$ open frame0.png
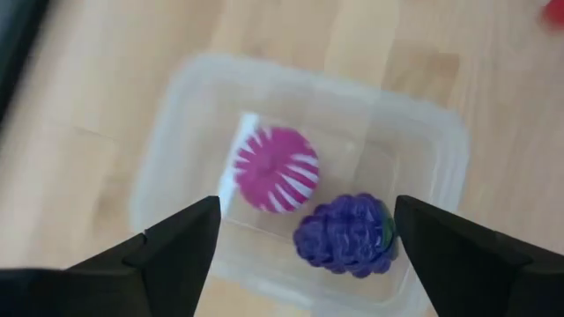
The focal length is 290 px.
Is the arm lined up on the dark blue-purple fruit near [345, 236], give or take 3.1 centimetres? no
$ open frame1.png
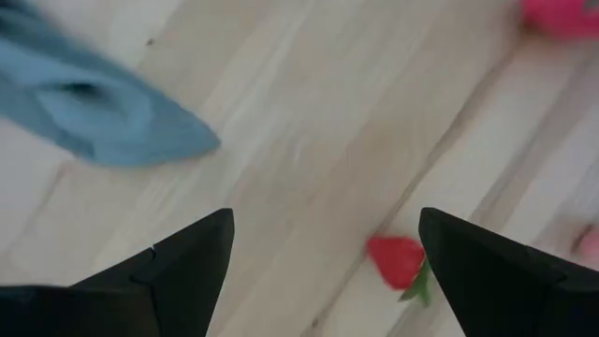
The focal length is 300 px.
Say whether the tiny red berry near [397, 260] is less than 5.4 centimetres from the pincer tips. no
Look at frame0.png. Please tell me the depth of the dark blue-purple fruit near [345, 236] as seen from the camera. 15.7 centimetres
